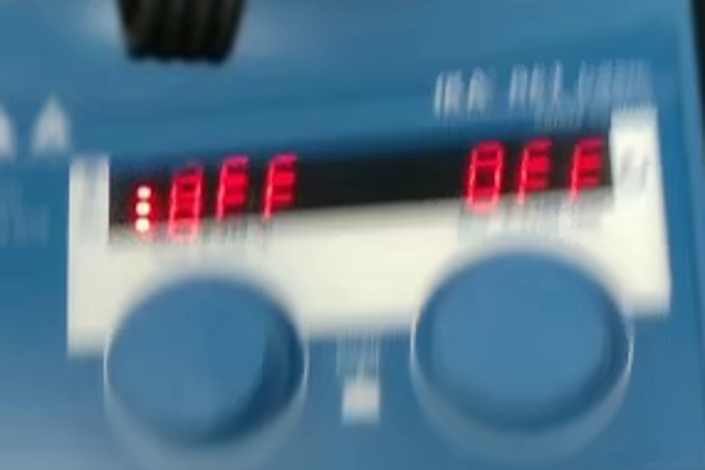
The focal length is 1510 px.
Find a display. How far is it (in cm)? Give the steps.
Location: (189, 201)
Endpoints: (113, 205), (608, 160)
Size in the image = √((608 − 113)² + (205 − 160)²) = 497 px
True size ≈ 10.1 cm
Distance from the camera = focal length × true size ÷ size in the image = 1510 × 10.1 ÷ 497 = 30.7 cm
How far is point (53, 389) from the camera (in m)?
0.302
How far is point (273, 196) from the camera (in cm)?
31.0
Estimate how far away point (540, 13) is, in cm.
31.8
